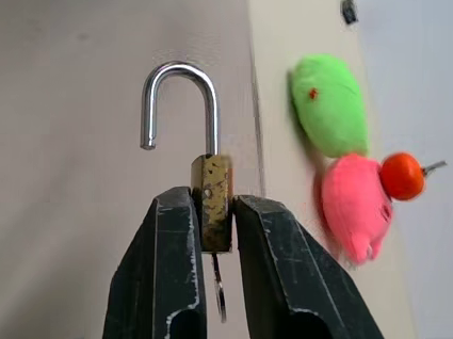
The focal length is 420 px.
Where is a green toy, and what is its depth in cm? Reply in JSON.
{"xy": [327, 95], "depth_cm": 34.7}
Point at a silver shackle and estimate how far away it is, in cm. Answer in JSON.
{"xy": [190, 70], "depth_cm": 11.8}
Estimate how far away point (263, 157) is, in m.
0.30
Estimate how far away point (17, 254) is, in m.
0.13
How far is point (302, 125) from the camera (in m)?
0.36
